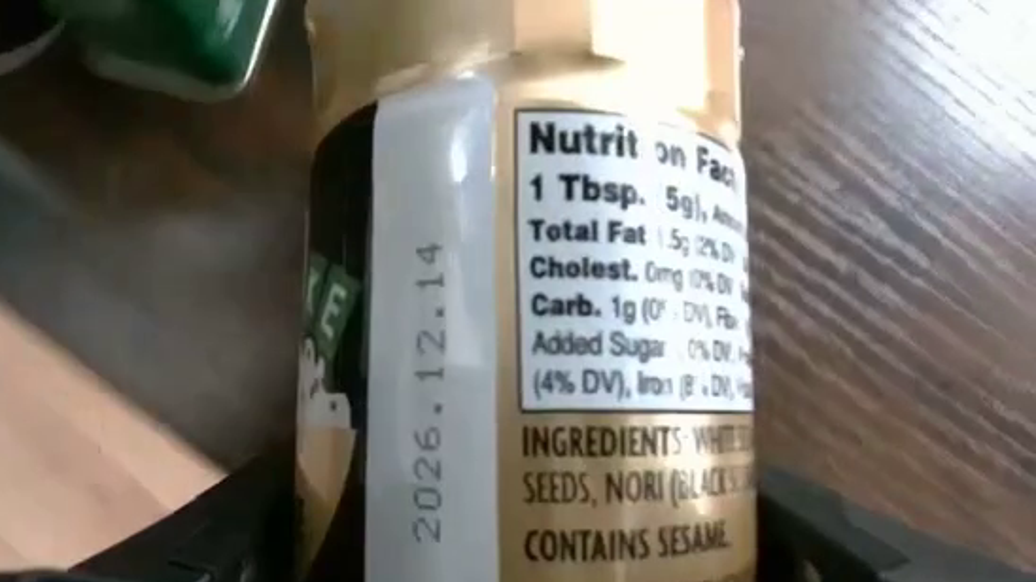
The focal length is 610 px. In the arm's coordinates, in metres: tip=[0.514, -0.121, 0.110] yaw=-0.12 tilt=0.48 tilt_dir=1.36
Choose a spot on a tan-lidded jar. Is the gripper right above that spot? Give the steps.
Tan-lidded jar: pixel (583, 380)
Where the gripper would land: (503, 446)
Offset right in the picture ~ 0.001 m
Offset up in the picture ~ 0.009 m
Picture right, in the arm's axes = (cos(yaw), sin(yaw)) = (cos(-0.12), sin(-0.12)) = (0.993, -0.120)
Picture up, in the arm's axes = (-sin(yaw), cos(yaw)) = (0.120, 0.993)
Move = offset right * picture right + offset up * picture up = 0.001 * (0.993, -0.120) + 0.009 * (0.120, 0.993) = (0.002, 0.009) m
New position = tip + move = (0.514, -0.121) + (0.002, 0.009) = (0.516, -0.112) m
Length of the move = sqrt(0.002**2 + 0.009**2) = 0.009 m
Lined up (within 0.02 m)? 0.009 < 0.02, so yes
